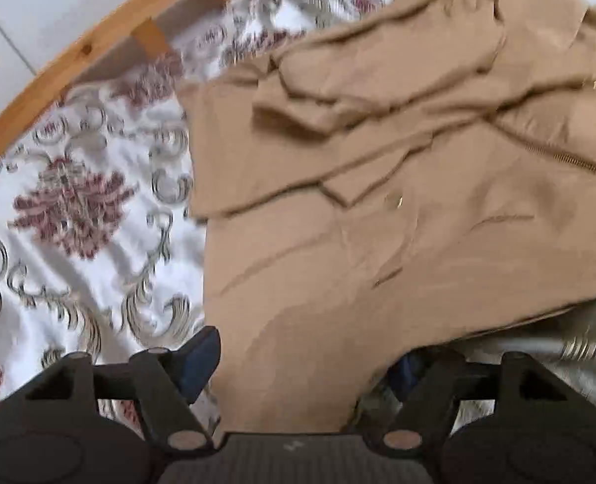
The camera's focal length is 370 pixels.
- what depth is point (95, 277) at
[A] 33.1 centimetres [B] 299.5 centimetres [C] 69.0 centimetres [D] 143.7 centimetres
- [A] 33.1 centimetres
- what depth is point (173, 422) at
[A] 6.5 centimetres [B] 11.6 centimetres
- [A] 6.5 centimetres
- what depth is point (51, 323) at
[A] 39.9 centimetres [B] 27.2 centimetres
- [B] 27.2 centimetres
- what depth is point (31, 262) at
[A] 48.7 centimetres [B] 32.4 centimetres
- [B] 32.4 centimetres
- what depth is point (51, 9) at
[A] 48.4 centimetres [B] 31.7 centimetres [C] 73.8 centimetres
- [A] 48.4 centimetres
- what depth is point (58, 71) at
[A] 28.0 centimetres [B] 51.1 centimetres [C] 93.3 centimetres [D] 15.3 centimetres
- [B] 51.1 centimetres
